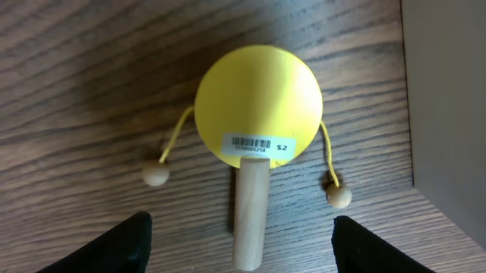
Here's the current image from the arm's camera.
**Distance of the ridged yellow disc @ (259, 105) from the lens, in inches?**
Approx. 3.7 inches.

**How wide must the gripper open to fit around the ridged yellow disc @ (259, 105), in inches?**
Approx. 1.9 inches.

